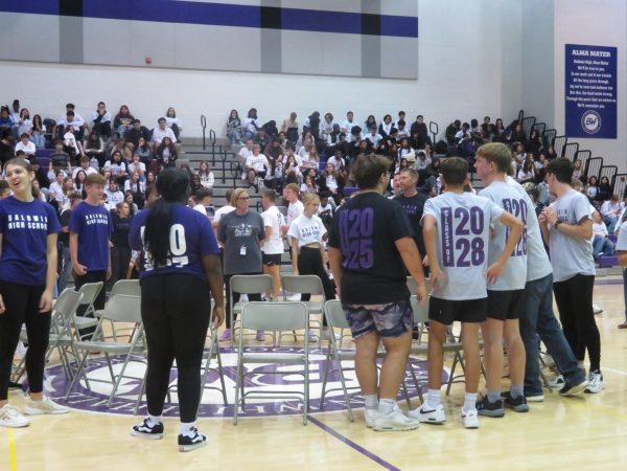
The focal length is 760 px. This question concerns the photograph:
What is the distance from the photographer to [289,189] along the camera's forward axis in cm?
878

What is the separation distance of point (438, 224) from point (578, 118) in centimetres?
1777

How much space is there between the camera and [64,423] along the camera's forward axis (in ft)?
15.8

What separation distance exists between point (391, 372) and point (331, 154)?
14.2 m

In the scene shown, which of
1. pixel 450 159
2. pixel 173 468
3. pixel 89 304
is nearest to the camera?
pixel 173 468

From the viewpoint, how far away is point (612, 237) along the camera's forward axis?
17531 mm

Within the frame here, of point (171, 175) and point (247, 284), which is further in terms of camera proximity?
point (247, 284)

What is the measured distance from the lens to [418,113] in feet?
68.0

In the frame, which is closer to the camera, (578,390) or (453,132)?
(578,390)

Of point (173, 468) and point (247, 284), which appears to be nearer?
point (173, 468)

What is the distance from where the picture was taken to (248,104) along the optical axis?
1919 centimetres

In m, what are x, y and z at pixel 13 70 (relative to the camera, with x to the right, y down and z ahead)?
(-6.86, -3.76, 17.41)

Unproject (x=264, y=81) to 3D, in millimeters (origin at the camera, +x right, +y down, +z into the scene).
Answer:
(-1231, -3906, 19312)

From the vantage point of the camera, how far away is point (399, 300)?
446 cm

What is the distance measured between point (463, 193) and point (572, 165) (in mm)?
1184

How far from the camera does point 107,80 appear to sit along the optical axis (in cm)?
1811

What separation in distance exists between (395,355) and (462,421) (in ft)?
2.01

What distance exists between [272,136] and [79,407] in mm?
13689

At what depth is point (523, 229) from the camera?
4.71m

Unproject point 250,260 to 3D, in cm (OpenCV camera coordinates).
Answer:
(-64, 25, 773)

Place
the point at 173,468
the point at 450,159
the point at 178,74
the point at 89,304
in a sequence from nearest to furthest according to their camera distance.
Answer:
the point at 173,468 → the point at 450,159 → the point at 89,304 → the point at 178,74

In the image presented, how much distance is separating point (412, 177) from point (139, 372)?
283 centimetres

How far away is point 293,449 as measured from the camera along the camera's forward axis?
4.21 m
